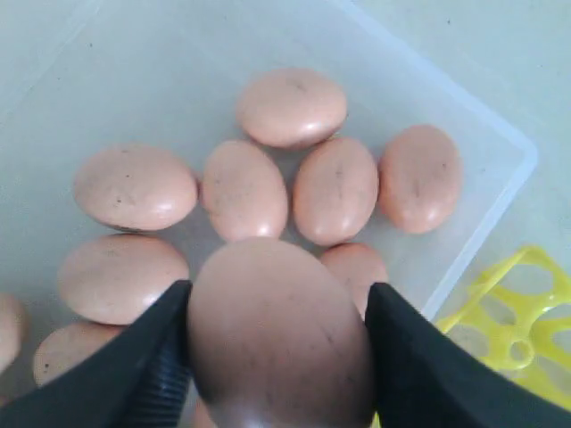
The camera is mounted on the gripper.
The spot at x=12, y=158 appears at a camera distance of 24 cm.
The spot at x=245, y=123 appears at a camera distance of 22 cm.
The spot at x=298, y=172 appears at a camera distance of 22 cm.
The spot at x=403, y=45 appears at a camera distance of 27 cm.
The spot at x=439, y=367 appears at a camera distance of 8 cm.
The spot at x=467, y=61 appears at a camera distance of 27 cm.
